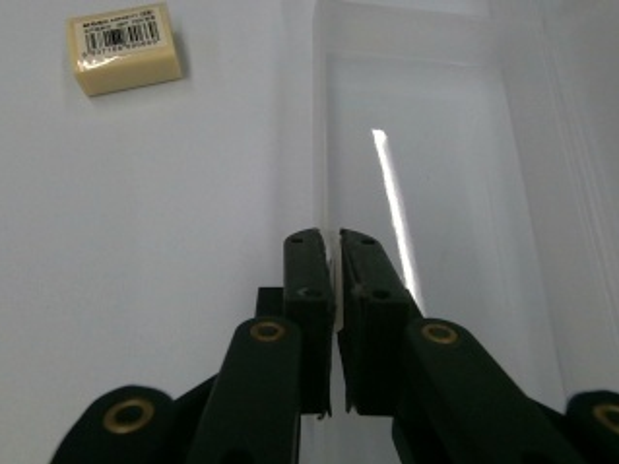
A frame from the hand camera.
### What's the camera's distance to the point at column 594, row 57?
About 160 millimeters

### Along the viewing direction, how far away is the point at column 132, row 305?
About 115 millimeters

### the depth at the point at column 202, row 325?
About 115 millimeters

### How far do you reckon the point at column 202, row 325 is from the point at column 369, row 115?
About 86 millimeters

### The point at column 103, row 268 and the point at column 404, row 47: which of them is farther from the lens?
The point at column 404, row 47

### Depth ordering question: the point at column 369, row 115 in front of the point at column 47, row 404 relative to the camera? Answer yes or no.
No

